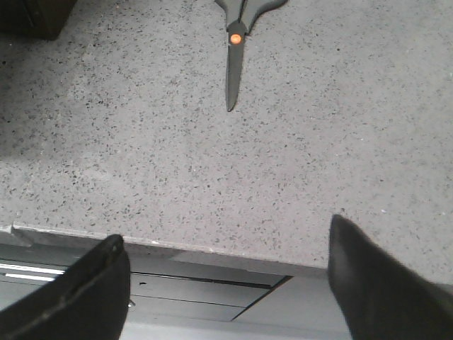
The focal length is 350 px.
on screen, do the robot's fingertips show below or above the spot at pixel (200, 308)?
above
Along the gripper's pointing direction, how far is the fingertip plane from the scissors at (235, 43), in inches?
9.9 inches
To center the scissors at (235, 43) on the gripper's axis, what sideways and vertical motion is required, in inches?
0.2 inches to the right / 2.3 inches up
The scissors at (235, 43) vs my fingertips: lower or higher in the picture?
higher
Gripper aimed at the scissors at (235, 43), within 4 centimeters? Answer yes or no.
no
